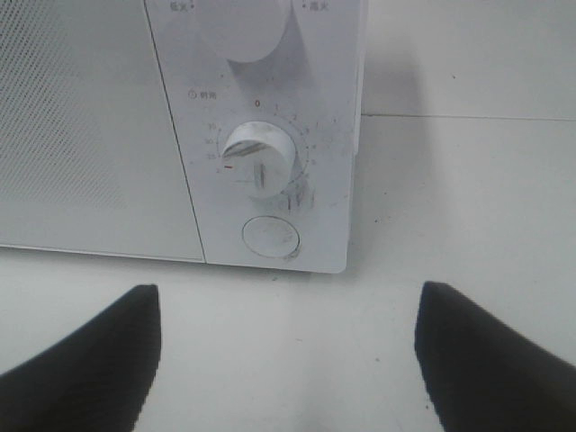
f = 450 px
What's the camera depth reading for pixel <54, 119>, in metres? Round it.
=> 0.25 m
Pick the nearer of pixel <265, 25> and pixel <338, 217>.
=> Pixel <265, 25>
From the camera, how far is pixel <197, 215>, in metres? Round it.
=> 0.27 m
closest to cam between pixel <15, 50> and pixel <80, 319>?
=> Pixel <15, 50>
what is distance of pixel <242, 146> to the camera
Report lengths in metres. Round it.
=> 0.22 m
